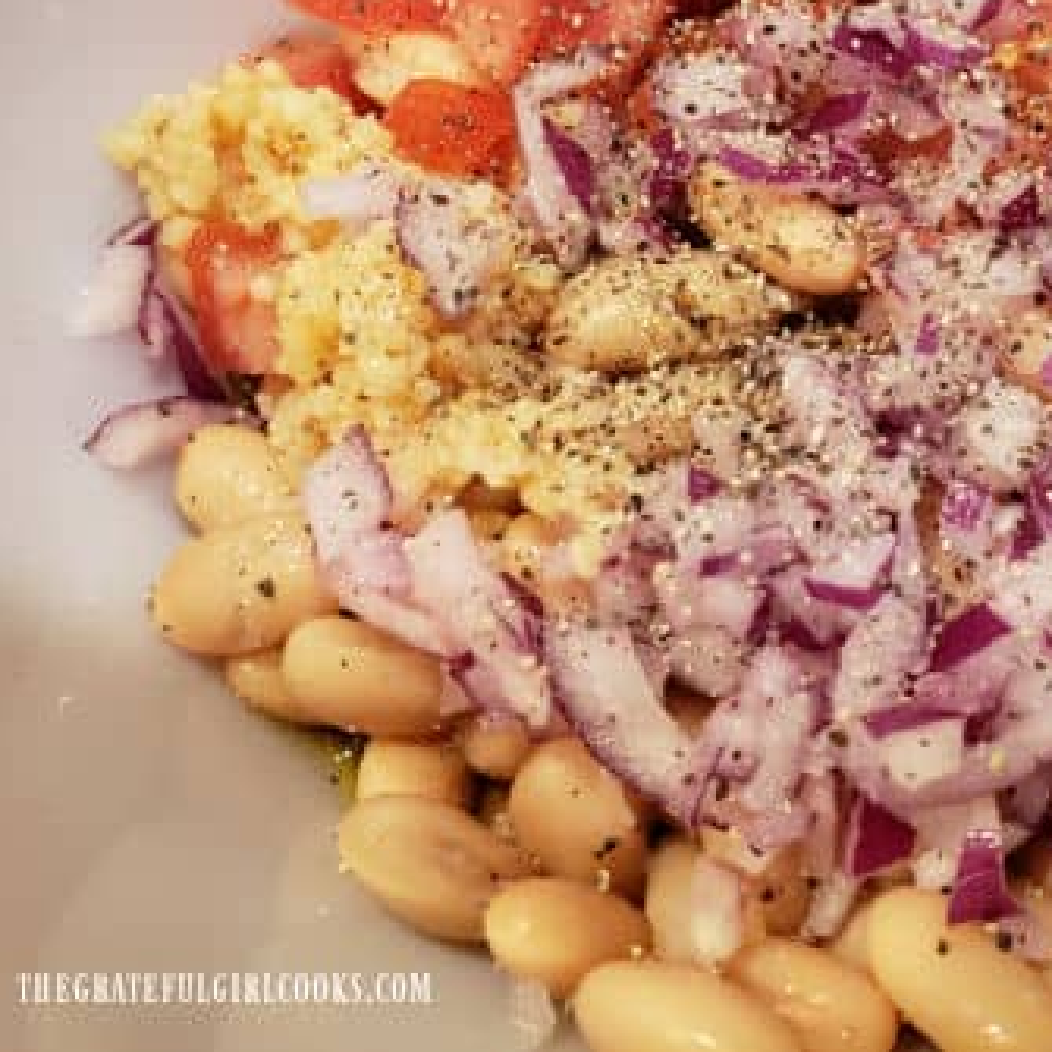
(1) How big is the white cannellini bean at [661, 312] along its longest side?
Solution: 15 millimetres
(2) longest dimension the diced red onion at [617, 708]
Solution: 13 millimetres
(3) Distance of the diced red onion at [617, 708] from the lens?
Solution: 175 millimetres
